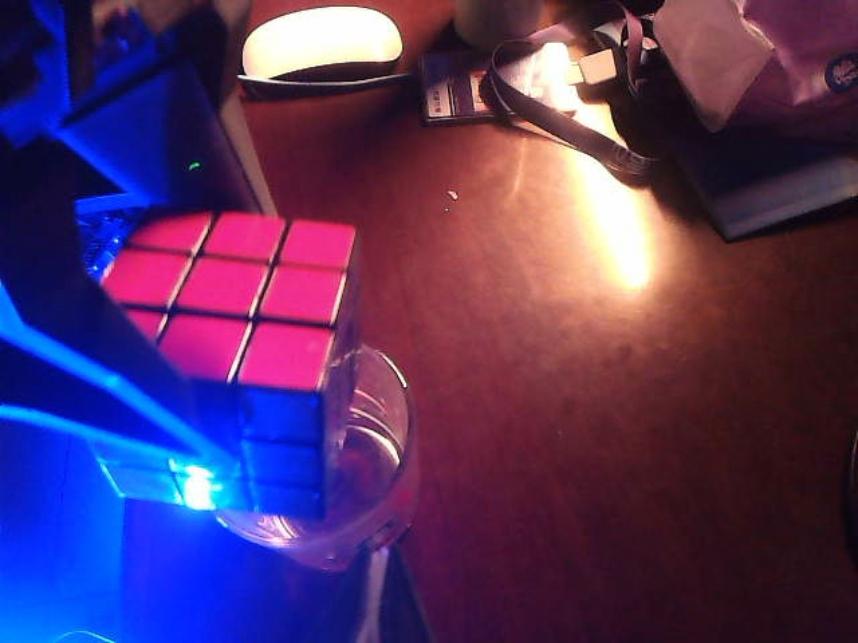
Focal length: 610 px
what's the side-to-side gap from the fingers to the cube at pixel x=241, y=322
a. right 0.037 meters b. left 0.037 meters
b. left 0.037 meters
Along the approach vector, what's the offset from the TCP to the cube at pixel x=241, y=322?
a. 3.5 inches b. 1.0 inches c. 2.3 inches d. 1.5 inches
c. 2.3 inches
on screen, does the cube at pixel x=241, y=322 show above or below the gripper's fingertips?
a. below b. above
b. above
